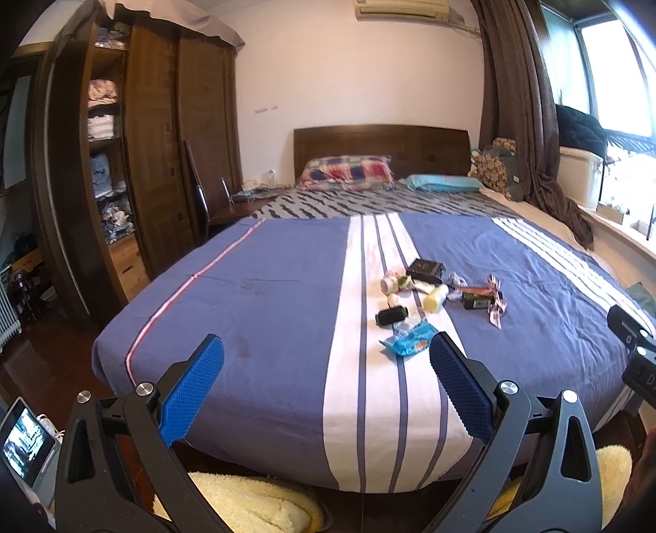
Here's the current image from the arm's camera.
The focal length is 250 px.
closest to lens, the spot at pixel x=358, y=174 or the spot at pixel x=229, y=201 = the spot at pixel x=358, y=174
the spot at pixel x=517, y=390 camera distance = 0.2 feet
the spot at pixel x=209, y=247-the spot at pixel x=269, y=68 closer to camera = the spot at pixel x=209, y=247
